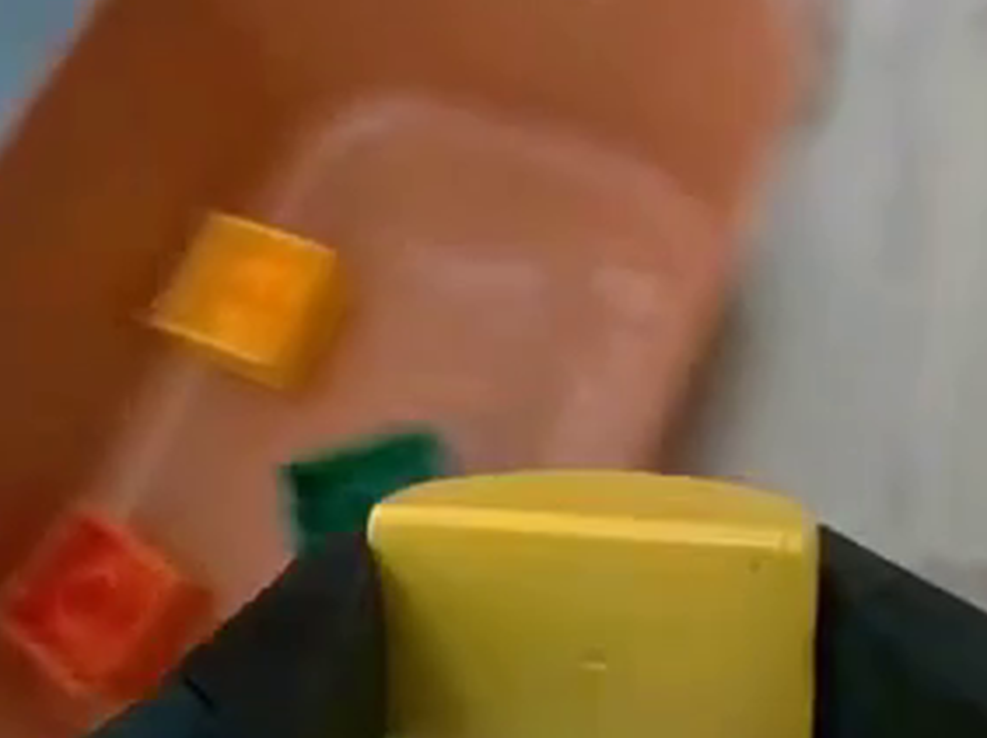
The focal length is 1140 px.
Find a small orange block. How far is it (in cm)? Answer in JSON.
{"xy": [250, 302], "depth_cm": 26.2}
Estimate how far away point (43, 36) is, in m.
1.46
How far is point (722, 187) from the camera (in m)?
0.26
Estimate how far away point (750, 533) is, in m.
0.09
